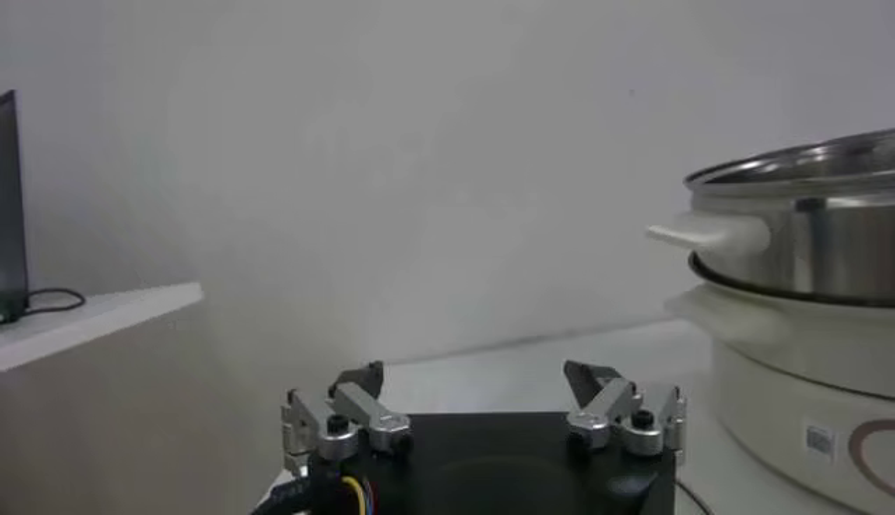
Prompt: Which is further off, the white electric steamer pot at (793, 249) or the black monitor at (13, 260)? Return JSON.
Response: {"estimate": "black monitor"}

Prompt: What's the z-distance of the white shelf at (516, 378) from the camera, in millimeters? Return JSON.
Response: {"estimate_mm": 596}

